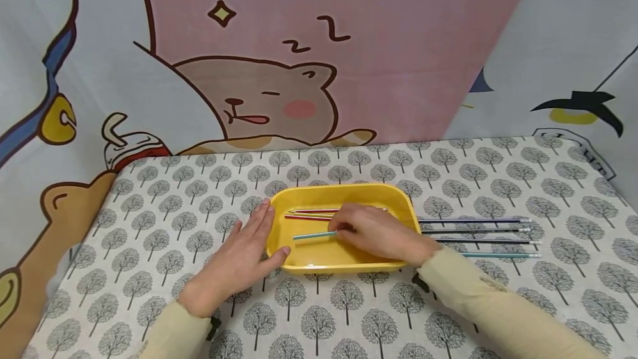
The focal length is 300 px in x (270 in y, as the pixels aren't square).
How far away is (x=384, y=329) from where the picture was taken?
46.2cm

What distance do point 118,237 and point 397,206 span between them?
21.15 inches

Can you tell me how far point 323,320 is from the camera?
1.541 feet

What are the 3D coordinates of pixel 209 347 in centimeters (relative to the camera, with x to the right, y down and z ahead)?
(-16.2, 27.3, 44.8)

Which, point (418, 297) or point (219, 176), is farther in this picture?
point (219, 176)

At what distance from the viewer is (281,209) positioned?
58.9cm

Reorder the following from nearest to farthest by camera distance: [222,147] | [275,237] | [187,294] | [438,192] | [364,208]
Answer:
[187,294], [364,208], [275,237], [438,192], [222,147]

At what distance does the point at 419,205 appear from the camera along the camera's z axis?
0.600 m

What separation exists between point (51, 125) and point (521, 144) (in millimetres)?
896

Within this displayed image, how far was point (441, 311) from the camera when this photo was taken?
0.478 m

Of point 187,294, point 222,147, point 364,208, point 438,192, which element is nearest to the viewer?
point 187,294

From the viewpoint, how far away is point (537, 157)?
667 mm

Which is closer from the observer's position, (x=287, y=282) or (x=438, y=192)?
(x=287, y=282)

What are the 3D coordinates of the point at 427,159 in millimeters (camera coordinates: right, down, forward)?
(230, -48, 672)

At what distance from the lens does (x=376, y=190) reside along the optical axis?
0.549 meters

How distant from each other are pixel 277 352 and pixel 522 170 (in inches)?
23.13

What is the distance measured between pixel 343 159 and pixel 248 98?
0.254m

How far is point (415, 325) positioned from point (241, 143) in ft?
1.642

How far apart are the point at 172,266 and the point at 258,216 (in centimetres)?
19.5

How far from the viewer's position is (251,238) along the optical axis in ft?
1.497

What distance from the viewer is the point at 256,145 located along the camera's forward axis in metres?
0.689

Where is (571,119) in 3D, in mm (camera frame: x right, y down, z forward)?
(514, -139, 665)

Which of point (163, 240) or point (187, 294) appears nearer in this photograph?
point (187, 294)
